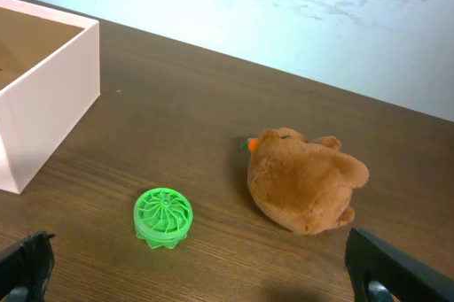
Prompt: Which vertical rule-of-thirds line is the brown plush farther from: right or left?
Response: left

Prompt: To pass between the green disc and the brown plush without going around either, which side of the green disc should the fingers skim past, right or left?
Response: right

